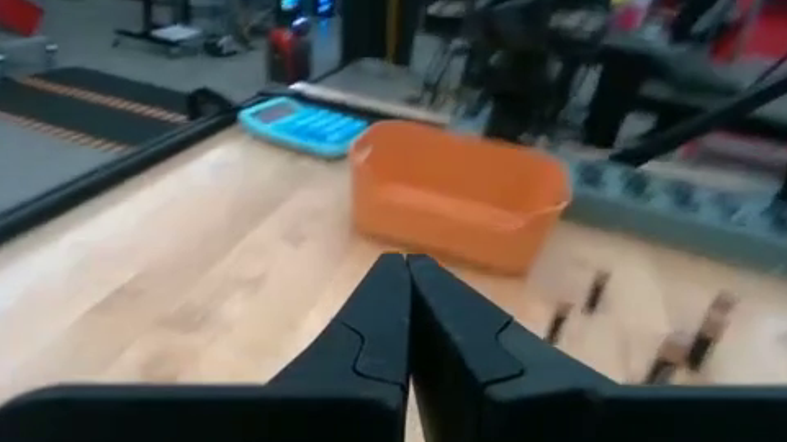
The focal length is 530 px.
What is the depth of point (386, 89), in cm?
385.7
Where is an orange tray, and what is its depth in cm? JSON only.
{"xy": [463, 197], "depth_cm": 59.5}
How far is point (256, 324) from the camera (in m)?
0.386
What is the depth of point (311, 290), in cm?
43.0
